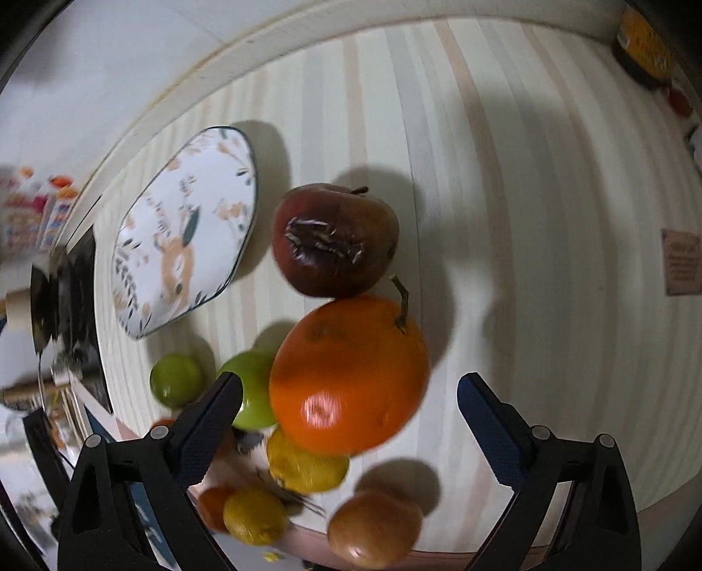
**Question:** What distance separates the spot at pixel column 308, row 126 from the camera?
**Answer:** 17.9 cm.

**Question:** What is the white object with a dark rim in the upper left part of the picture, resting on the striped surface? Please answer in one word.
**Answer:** Plate

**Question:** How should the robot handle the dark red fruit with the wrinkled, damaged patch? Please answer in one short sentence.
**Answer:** It should grip the fruit gently by its firm sides, avoiding the damaged patch.

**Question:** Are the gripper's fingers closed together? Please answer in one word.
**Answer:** No

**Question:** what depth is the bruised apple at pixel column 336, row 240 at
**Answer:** 11.6 cm.

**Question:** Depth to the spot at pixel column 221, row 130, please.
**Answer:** 18.5 cm.

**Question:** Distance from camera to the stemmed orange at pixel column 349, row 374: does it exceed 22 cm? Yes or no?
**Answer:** No.

